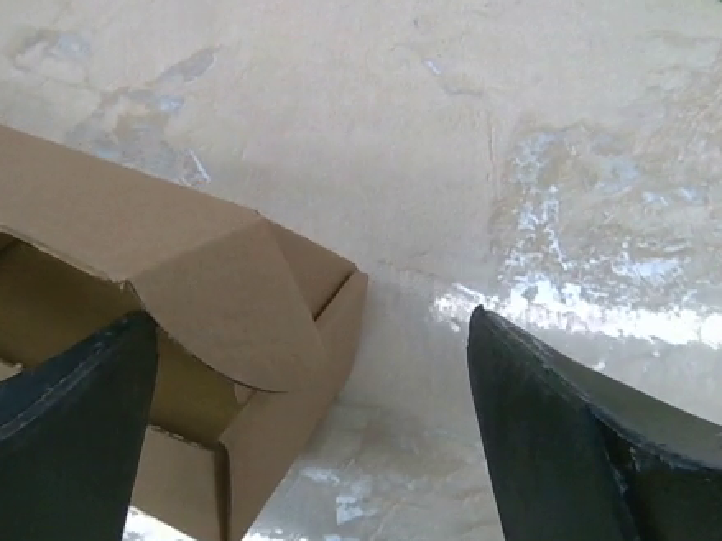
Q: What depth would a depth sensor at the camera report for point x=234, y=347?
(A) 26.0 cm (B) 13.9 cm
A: B
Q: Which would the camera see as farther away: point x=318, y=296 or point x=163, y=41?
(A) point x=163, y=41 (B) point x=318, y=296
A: A
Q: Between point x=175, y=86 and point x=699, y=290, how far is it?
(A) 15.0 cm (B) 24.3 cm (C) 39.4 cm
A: B
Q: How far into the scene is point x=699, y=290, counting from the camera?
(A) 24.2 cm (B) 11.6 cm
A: A
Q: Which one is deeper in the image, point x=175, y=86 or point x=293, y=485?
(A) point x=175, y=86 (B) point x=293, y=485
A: A
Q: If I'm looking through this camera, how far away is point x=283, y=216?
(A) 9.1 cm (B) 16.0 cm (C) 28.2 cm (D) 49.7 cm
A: C
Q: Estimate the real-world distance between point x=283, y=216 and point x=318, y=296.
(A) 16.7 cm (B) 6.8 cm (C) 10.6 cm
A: B
